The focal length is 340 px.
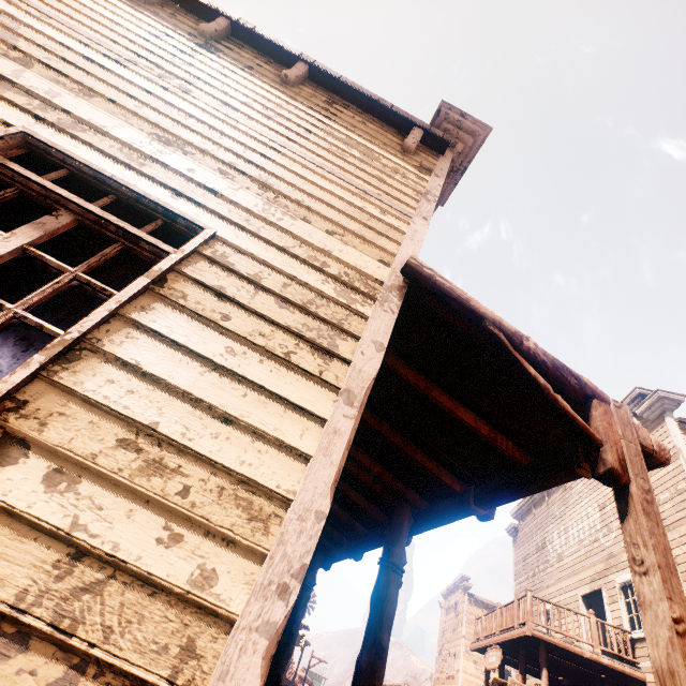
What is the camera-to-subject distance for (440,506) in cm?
433

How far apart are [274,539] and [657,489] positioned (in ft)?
49.3

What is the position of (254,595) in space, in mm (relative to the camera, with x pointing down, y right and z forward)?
(903, -316, 1228)

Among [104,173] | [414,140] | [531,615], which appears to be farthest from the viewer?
[531,615]

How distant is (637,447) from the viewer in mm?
2277

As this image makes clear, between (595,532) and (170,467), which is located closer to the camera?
(170,467)

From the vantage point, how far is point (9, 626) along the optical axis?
101 centimetres

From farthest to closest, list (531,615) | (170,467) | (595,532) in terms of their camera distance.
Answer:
(595,532) > (531,615) > (170,467)

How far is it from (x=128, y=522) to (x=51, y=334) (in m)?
0.97

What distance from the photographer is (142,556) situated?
120 cm

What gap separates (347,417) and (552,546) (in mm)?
20433

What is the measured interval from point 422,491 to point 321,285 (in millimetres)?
3615

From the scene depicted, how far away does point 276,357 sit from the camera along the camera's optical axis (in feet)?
6.23

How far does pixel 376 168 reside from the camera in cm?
387

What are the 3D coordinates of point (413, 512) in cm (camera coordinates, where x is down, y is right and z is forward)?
(247, 102, 499)

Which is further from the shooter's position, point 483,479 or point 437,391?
point 483,479

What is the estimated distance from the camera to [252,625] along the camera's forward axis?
118 cm

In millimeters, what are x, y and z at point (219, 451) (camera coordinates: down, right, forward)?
(474, -539, 1494)

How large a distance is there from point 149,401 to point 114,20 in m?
4.66

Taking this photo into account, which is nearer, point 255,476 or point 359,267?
point 255,476

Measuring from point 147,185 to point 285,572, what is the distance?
2489 mm

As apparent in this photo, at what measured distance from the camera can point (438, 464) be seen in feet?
13.6

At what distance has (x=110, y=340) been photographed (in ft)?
5.32
